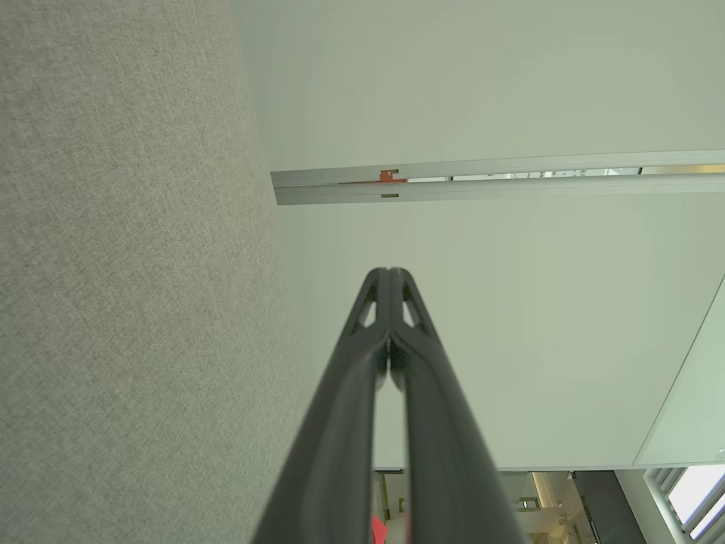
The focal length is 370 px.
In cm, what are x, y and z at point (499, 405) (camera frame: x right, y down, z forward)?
(39.2, 37.8, 103.9)

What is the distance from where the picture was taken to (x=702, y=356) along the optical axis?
0.896 m

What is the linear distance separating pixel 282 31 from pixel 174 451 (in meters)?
0.639

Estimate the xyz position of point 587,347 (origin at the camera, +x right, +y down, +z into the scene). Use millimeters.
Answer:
(574, 193, 910)

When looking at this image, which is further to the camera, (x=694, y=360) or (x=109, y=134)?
(x=694, y=360)

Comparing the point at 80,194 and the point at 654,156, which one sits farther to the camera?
the point at 654,156

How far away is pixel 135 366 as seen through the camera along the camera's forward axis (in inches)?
7.92

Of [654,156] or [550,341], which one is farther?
[550,341]

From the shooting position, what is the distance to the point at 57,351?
15.9 centimetres

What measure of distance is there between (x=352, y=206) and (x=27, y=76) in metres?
0.633

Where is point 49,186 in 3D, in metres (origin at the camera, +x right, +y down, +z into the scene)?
(-0.131, -0.036, 0.155)

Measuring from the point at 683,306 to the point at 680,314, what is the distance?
0.084ft

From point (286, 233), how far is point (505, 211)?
46.6 centimetres

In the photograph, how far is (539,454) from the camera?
3.735ft

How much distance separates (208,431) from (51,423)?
0.394 ft

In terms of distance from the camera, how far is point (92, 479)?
0.574ft

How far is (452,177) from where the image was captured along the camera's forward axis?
0.723 m

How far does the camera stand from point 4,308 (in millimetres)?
138

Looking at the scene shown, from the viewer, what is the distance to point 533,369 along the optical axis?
0.960 m

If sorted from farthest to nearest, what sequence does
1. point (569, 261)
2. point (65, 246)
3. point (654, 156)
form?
1. point (569, 261)
2. point (654, 156)
3. point (65, 246)

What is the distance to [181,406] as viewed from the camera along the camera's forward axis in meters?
0.237

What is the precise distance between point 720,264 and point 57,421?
1115mm

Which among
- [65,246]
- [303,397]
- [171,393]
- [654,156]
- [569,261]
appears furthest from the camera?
[569,261]
